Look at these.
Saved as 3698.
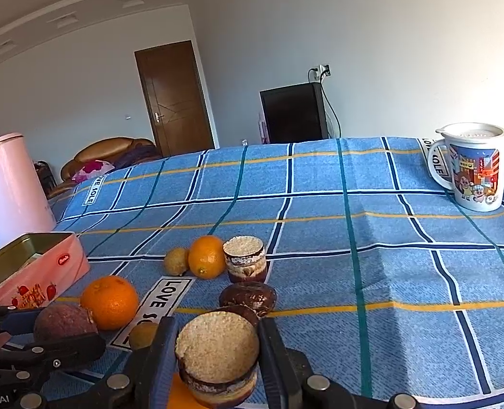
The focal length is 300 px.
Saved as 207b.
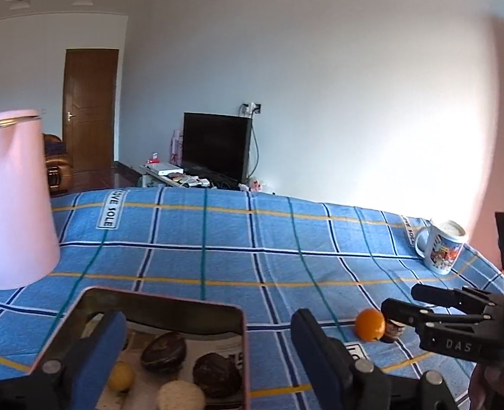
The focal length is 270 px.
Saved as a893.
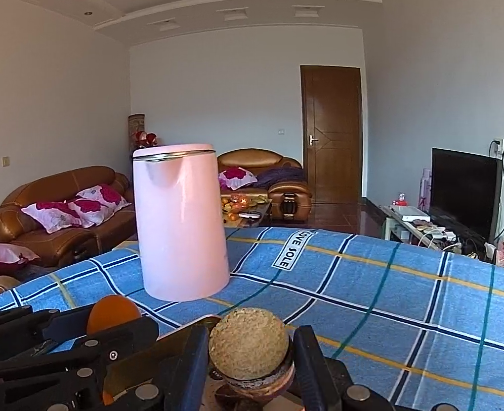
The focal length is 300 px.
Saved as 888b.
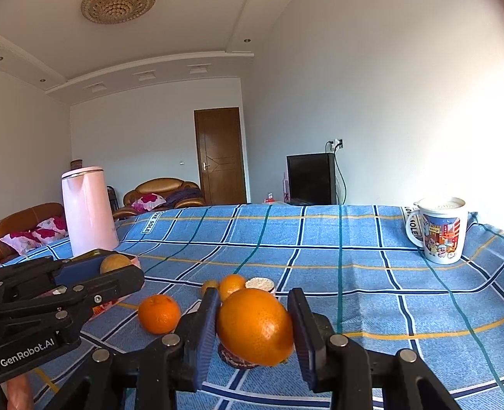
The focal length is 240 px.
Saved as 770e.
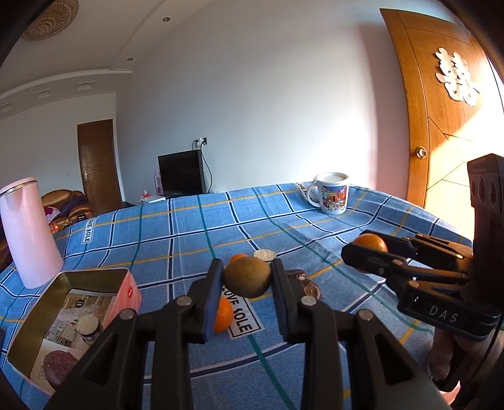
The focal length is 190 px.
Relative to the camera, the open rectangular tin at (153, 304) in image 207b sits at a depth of 0.212 m.
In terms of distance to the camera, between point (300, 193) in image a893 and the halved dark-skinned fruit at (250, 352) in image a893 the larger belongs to point (300, 193) in image a893.
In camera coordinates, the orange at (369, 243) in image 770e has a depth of 0.134 m.
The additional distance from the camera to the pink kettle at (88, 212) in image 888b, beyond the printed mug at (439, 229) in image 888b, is 0.188 m.
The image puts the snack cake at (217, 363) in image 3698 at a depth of 0.098 m.
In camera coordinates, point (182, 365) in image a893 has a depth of 0.084 m.
